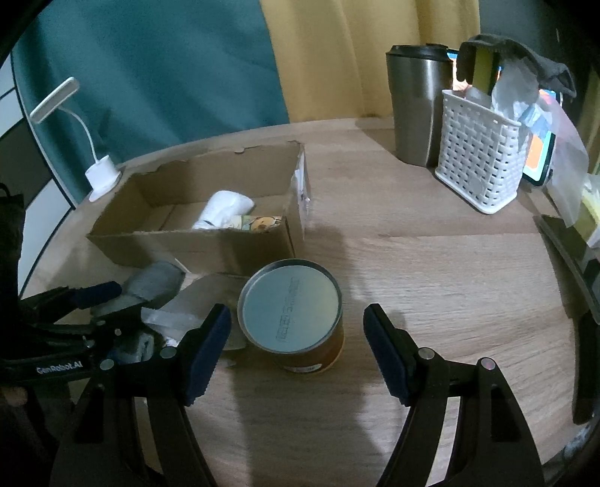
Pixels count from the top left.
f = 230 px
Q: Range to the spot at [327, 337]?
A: The camera is 0.098 m from the spot at [327, 337].
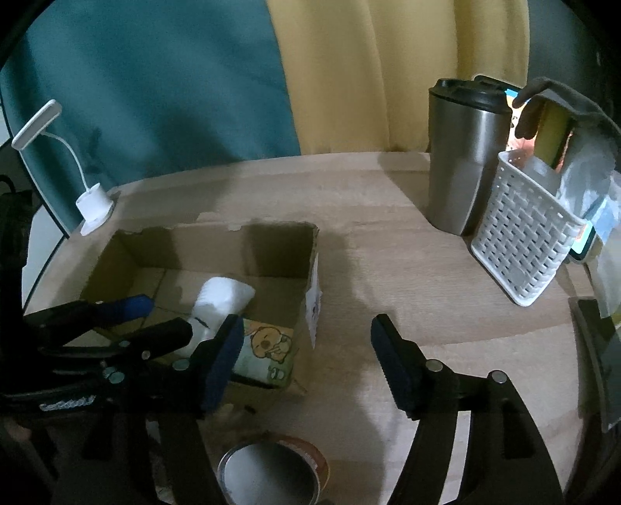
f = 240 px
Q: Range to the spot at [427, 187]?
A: The camera is 0.305 m from the spot at [427, 187].
